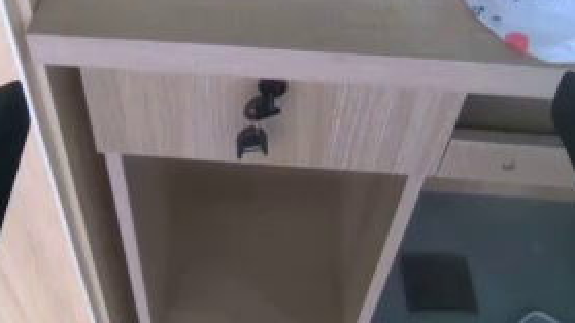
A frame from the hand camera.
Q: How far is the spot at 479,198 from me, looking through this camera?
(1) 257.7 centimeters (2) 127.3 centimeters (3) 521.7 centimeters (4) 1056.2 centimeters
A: 2
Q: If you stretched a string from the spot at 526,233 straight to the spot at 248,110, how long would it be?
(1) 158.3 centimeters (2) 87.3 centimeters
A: 2
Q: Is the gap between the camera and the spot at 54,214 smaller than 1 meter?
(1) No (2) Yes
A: 2
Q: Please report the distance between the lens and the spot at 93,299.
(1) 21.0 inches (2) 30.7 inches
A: 2
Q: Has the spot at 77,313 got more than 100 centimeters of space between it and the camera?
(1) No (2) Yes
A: 1
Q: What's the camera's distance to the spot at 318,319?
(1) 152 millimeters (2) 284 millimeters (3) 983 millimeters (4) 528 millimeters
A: 3
